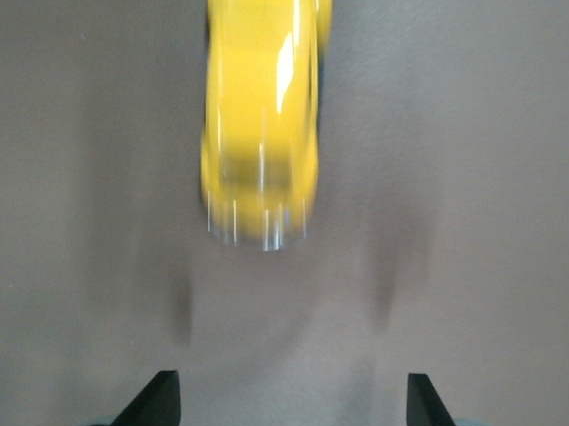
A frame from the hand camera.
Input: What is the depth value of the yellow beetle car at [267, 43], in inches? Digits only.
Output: 5.0
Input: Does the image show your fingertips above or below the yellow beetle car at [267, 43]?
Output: below
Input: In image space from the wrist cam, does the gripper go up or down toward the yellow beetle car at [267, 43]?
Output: up
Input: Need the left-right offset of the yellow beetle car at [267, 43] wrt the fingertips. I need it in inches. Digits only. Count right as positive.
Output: -0.3
